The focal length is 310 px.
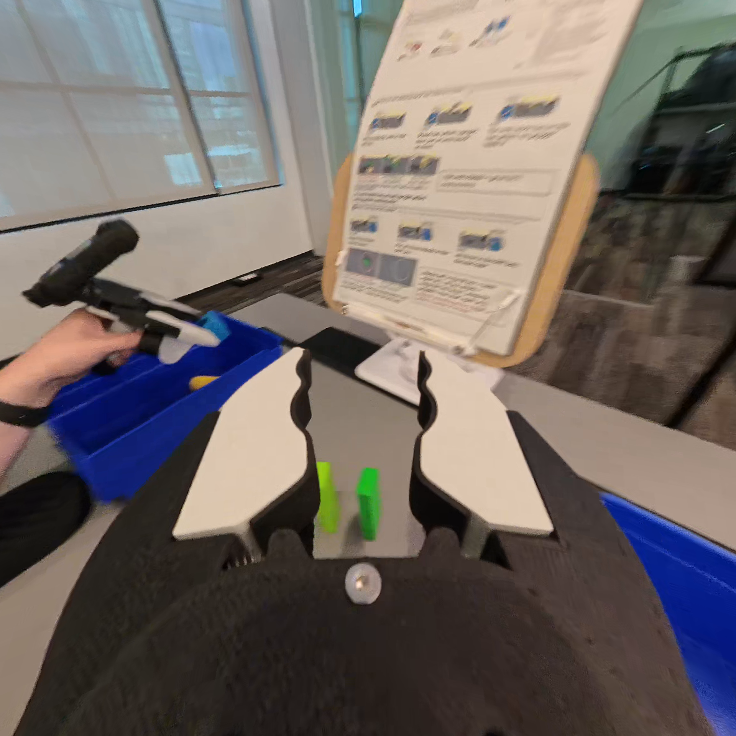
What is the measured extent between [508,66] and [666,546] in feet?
1.564

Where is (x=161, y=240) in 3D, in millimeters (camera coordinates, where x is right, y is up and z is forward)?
(-1675, 1031, 2505)

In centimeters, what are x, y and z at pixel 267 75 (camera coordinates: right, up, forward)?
(-88.0, 255.7, 270.1)

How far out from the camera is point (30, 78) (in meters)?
1.813

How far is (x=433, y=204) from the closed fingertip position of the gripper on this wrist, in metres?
0.316

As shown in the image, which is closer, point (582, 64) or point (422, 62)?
point (582, 64)

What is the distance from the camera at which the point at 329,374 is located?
1.909 feet

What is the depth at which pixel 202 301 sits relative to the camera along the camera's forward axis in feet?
9.054

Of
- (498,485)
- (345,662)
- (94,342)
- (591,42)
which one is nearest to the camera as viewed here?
(345,662)

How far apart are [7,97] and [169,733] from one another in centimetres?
312.2

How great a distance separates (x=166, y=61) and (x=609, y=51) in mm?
3226

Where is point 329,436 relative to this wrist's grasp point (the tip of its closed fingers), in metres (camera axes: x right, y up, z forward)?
(-0.056, -0.109, 0.316)

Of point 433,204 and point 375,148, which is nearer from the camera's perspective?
point 433,204

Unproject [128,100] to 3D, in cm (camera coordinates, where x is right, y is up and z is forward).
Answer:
(-167.2, 186.5, 215.3)

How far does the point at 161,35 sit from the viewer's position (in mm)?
2175

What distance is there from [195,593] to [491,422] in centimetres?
7.6

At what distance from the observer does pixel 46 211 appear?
79.76 inches

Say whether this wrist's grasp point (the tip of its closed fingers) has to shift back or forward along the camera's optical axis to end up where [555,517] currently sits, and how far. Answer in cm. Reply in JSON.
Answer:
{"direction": "back", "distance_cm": 8.1}

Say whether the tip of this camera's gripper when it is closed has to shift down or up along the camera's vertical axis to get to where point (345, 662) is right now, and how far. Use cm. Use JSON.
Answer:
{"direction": "down", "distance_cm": 4.7}

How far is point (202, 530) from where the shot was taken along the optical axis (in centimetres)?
6.2

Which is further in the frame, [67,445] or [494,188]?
[67,445]

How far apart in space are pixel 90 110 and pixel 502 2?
2902 millimetres

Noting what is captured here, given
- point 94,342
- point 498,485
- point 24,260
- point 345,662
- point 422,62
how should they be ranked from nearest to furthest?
point 345,662, point 498,485, point 94,342, point 422,62, point 24,260

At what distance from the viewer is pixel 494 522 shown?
6.3 centimetres

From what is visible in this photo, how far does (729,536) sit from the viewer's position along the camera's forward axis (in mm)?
319

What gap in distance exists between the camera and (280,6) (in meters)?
2.498

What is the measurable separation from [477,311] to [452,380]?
293 mm
